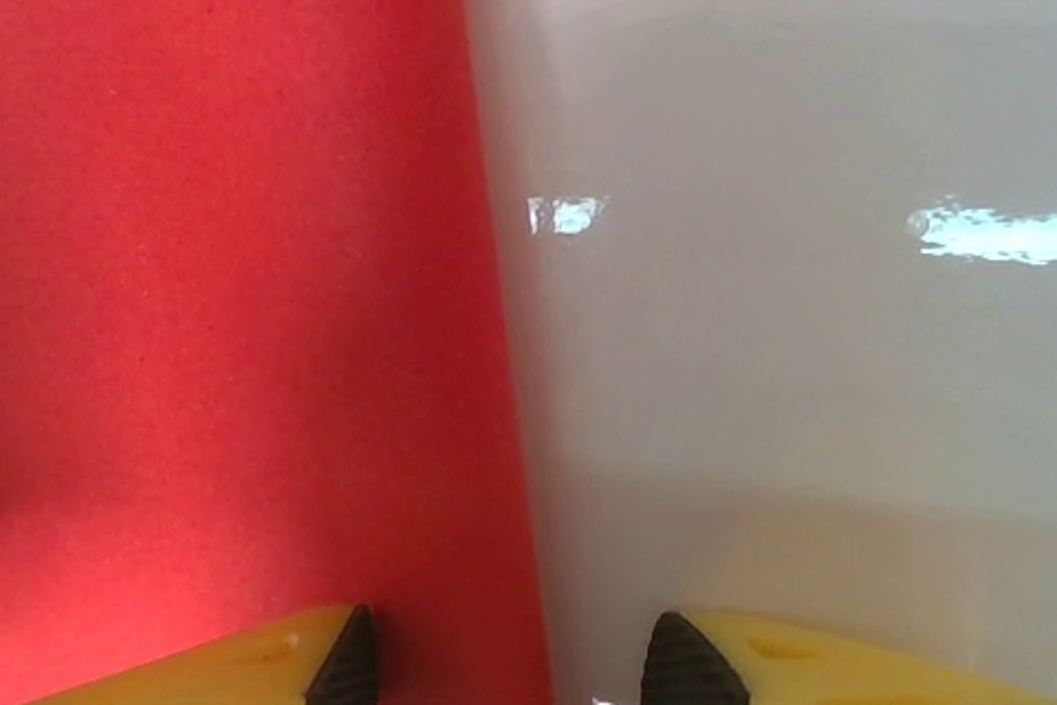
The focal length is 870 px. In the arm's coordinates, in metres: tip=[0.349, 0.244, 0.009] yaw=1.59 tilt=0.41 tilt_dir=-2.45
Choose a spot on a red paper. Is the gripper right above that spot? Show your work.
Red paper: pixel (142, 126)
Where the gripper would land: (526, 641)
Gap right in the image ~ -0.042 m
Gap up in the image ~ 0.056 m
Image right, in the arm's axes = (cos(yaw), sin(yaw)) = (cos(1.59), sin(1.59)) = (-0.019, 1.000)
Image up, in the arm's axes = (-sin(yaw), cos(yaw)) = (-1.000, -0.019)
Move = gap right * image right + gap up * image up = -0.042 * (-0.019, 1.000) + 0.056 * (-1.000, -0.019) = (-0.055, -0.043) m
Goal = tip + move = (0.349, 0.244) + (-0.055, -0.043) = (0.294, 0.201) m
Length of the move = sqrt((-0.055)**2 + (-0.043)**2) = 0.070 m
Lined up (within 0.02 m)? 0.070 >= 0.02, so no
